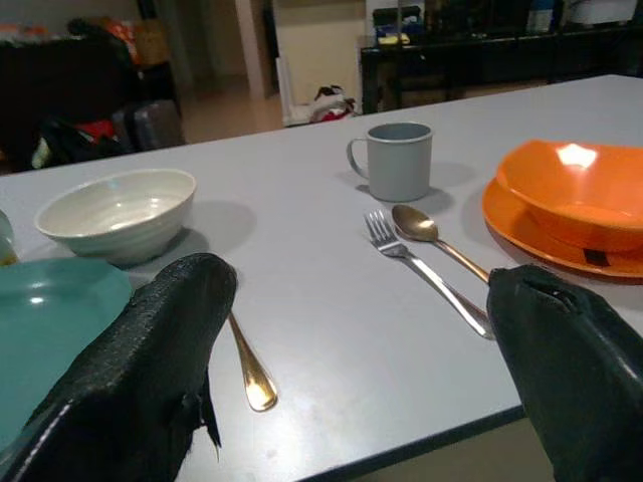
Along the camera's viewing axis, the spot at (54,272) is 14.8 in out.
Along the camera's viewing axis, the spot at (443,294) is 13.6 in out.
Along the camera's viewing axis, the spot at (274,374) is 11.4 in out.
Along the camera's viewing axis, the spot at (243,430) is 10.1 in out.
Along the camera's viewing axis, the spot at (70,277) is 14.6 in out.
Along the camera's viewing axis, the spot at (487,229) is 17.0 in out.
